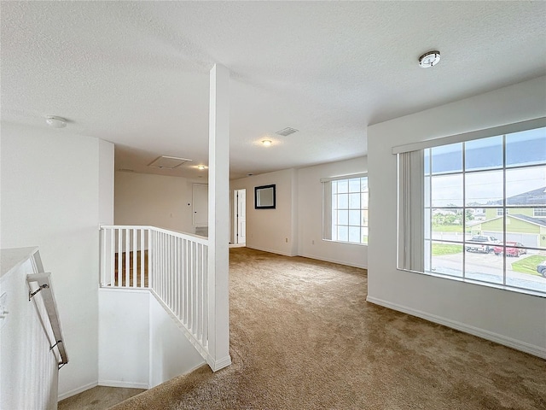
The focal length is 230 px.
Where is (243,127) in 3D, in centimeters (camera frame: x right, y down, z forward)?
(-39, -101, 307)

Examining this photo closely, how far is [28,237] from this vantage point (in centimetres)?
304

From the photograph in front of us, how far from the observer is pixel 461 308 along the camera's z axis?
7.52 feet

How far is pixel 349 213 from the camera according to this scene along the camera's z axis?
16.8 ft

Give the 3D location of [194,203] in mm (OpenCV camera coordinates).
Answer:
(-2499, -41, 7516)

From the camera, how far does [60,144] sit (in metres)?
3.28

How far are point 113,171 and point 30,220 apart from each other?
3.99ft

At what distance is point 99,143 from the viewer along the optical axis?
3.58 m

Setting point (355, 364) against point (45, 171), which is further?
point (45, 171)

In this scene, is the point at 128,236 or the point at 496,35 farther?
the point at 128,236

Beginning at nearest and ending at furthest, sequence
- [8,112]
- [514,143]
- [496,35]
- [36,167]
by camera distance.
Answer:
[496,35], [514,143], [8,112], [36,167]

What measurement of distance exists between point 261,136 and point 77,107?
2.12 m

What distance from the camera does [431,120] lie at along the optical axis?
99.6 inches

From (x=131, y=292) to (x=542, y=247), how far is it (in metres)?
4.58

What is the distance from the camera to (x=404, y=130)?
2.72 meters

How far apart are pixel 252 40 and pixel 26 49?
1506 mm

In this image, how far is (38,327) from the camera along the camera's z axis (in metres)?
1.54

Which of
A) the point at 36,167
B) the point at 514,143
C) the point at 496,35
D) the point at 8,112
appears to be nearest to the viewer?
the point at 496,35

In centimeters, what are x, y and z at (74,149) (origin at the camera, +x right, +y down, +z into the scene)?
(-286, -79, 339)

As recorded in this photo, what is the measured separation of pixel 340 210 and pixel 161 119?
394 cm

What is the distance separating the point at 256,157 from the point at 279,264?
2317 millimetres

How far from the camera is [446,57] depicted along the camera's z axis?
1681mm

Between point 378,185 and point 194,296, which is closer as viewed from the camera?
point 194,296
